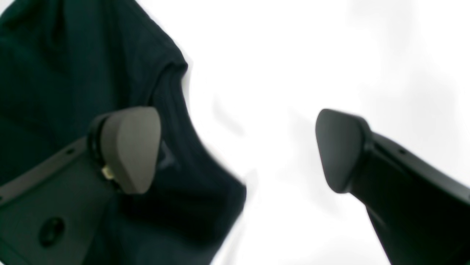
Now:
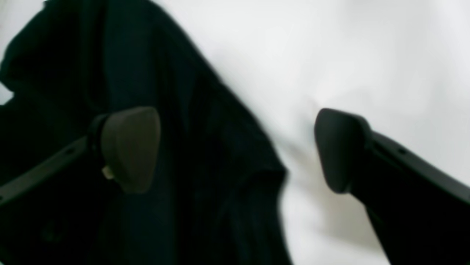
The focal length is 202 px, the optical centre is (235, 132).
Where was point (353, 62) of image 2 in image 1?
[231, 16]
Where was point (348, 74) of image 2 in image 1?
[229, 23]
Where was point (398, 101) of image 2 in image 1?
[252, 35]
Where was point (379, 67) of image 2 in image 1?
[243, 18]
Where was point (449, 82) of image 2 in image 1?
[274, 22]
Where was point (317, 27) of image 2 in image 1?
out of view
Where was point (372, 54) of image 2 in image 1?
[240, 11]
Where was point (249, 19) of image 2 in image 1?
out of view
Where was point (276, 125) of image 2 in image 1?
[192, 56]
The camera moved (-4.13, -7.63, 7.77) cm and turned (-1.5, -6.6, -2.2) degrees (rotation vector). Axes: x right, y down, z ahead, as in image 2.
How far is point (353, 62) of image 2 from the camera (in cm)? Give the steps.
Same point in image 1: (231, 16)
Lens distortion: small
Corrected for the turn = (231, 16) rotated by (1.5, 6.6, 2.2) degrees = (259, 9)
Parallax in x = 259 - 353 = -94 px
Pixels from centre = 259 - 235 = 24 px
Depth = (focal length * move right - pixels from centre * move ahead) / parallax = (202 * (-4.13) - 24 * 7.77) / (-94) = (-834.26 - 186.48) / (-94) = -1020.74 / (-94) = 10.9 cm
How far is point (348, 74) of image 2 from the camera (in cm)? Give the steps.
Same point in image 1: (229, 23)
Lens distortion: small
Corrected for the turn = (229, 23) rotated by (1.5, 6.6, 2.2) degrees = (257, 16)
Parallax in x = 257 - 348 = -91 px
Pixels from centre = 257 - 235 = 22 px
Depth = (focal length * move right - pixels from centre * move ahead) / parallax = (202 * (-4.13) - 22 * 7.77) / (-91) = (-834.26 - 170.94) / (-91) = -1005.2 / (-91) = 11.0 cm
